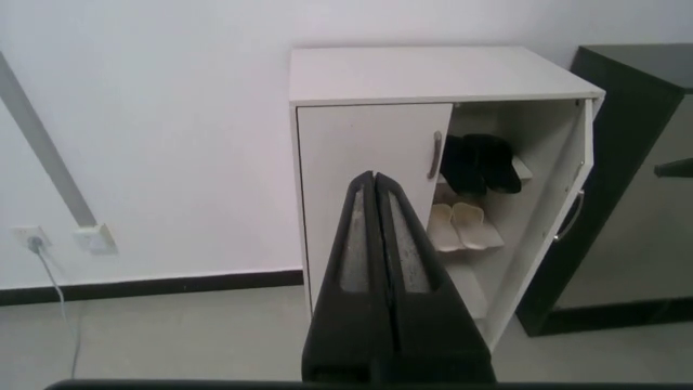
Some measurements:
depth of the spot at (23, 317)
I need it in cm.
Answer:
around 104.2 centimeters
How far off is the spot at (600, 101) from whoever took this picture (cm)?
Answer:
around 56.2 centimeters
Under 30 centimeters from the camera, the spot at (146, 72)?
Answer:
no
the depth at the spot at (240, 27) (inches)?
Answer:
around 26.6 inches
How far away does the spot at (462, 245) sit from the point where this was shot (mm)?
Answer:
around 830 millimeters
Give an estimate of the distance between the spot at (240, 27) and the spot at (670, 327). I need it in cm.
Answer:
around 147.8 centimeters
